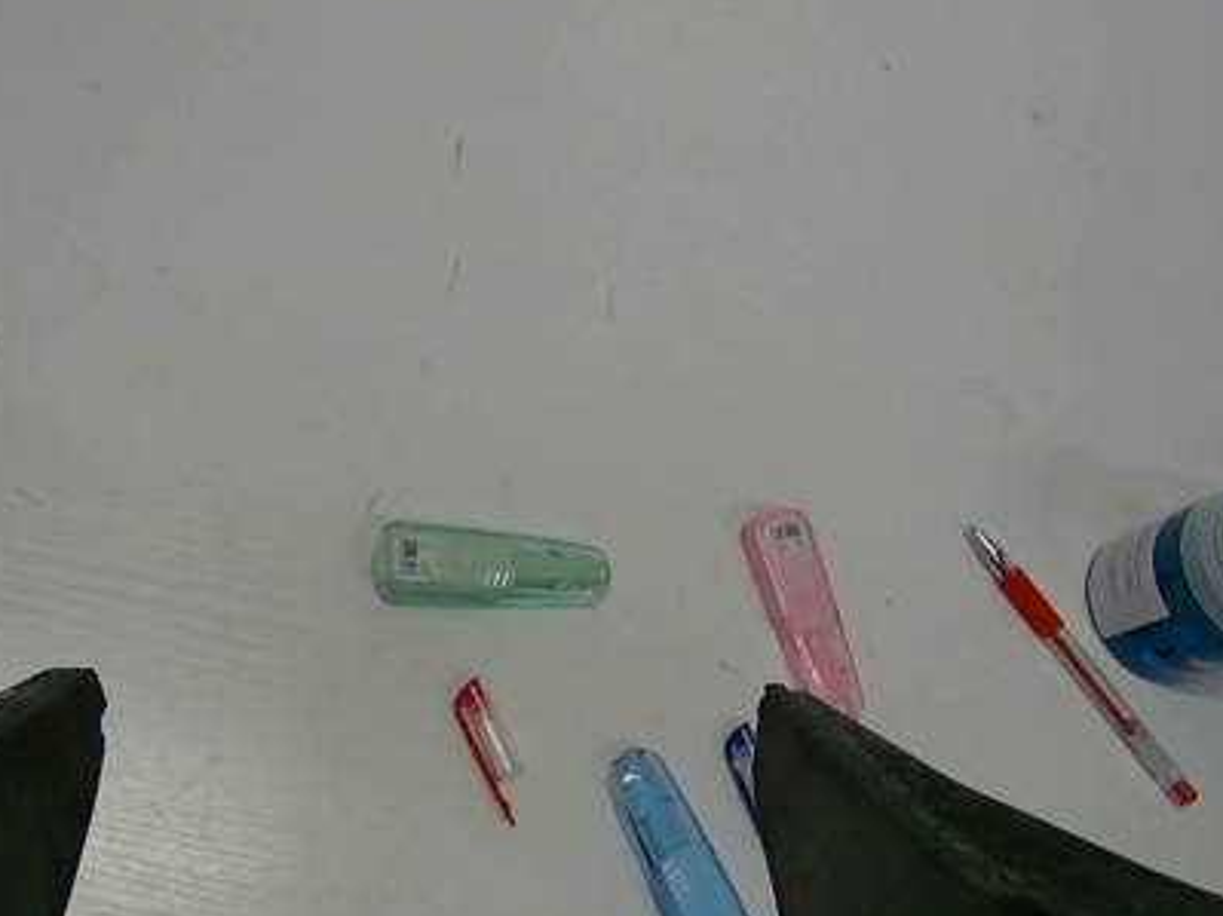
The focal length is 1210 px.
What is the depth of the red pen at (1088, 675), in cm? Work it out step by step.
Actual size ≈ 13.5 cm
Edge pixels: (969, 529), (1190, 800)
Apparent size = √((1190 − 969)² + (800 − 529)²) = 350 px
Depth = focal length × actual size / apparent size = 1210 × 13.5 / 350 = 46.7 cm
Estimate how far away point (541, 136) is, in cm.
49.5
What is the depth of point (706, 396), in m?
0.475
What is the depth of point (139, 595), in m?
0.396
